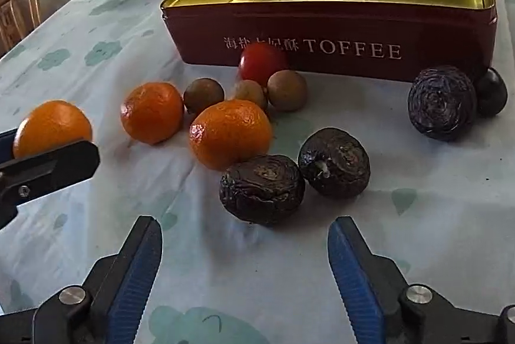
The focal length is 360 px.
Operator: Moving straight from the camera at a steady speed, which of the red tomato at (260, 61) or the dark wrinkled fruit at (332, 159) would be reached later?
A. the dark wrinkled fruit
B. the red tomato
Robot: B
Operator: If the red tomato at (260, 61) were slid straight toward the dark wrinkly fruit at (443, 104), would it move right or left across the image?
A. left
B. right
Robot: B
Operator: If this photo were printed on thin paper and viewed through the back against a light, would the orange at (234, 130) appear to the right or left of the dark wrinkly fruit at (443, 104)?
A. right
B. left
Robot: A
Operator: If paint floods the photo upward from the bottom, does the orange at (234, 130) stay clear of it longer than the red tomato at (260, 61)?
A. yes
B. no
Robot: B
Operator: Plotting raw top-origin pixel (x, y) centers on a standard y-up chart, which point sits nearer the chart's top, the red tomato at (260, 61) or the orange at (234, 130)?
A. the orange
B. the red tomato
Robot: A
